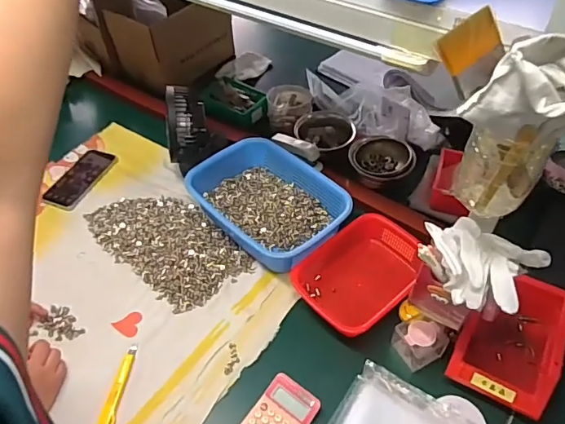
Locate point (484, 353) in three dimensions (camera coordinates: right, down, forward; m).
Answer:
(0.305, 0.214, 0.687)

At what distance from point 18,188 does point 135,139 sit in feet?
2.933

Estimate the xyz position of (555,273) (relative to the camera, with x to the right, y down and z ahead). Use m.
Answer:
(0.429, 0.097, 0.716)

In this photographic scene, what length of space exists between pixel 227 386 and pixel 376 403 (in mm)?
217

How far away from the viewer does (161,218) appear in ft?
2.894

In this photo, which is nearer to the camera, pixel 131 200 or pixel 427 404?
pixel 427 404

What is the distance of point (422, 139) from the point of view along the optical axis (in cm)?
93.4

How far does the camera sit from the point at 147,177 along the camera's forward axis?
983mm

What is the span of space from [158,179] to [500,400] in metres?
0.740

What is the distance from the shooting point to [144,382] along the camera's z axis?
671 mm

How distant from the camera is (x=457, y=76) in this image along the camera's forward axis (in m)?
0.358

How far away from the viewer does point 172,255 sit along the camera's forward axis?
811 mm

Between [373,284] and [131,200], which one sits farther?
[131,200]

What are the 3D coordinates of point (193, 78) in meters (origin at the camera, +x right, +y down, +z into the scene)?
(-0.238, -0.356, 1.218)

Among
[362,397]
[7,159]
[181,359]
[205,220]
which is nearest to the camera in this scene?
[7,159]

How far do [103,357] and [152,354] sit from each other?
76 mm

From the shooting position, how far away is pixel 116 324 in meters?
0.745

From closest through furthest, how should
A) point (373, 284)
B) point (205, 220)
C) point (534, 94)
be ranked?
point (534, 94) → point (373, 284) → point (205, 220)

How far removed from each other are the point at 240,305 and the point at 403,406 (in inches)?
11.52

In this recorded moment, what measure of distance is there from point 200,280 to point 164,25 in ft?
2.072

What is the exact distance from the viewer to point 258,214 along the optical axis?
86.0cm

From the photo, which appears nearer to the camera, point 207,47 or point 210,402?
point 210,402

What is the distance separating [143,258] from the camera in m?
0.830
